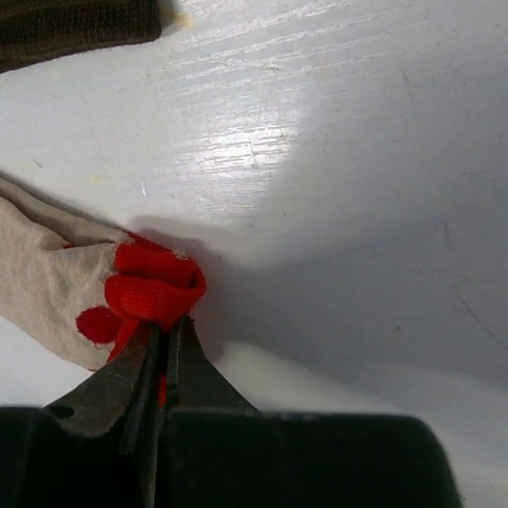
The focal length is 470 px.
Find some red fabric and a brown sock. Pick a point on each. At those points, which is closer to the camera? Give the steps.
Red fabric: at (156, 286), depth ≈ 13.3 cm
Brown sock: at (0, 29), depth ≈ 11.0 cm
Comparison: 11.0 < 13.3
Answer: brown sock
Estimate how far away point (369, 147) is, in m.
0.093
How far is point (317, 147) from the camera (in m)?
0.099
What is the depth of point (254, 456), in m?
0.032
